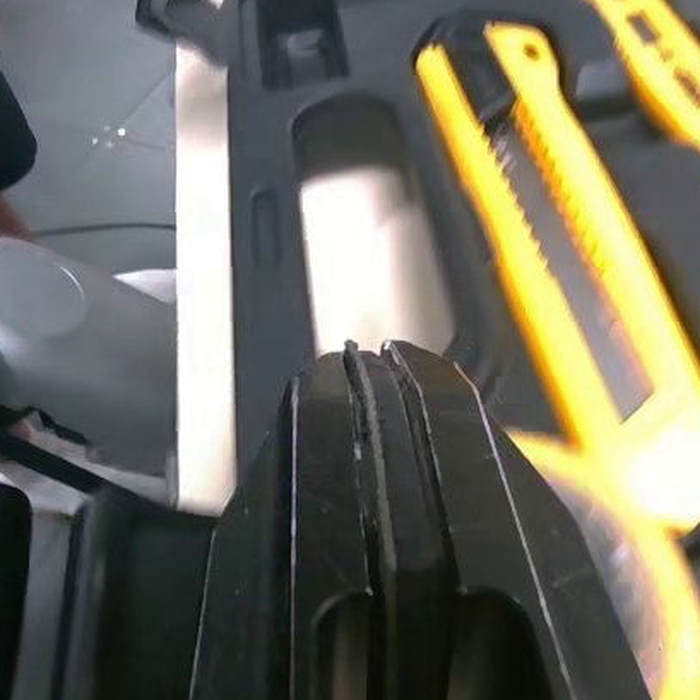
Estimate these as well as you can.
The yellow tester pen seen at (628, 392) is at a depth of 0.11 m.
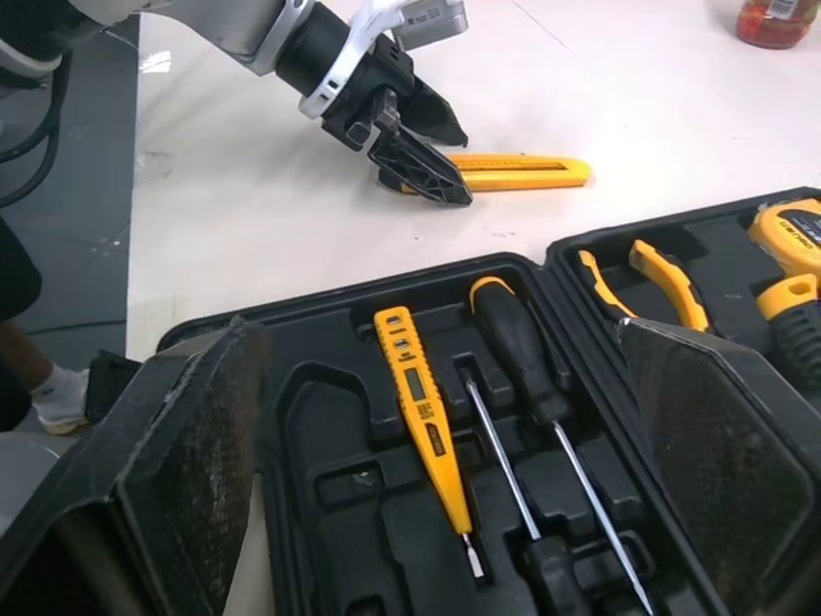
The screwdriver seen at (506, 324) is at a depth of 0.23 m.
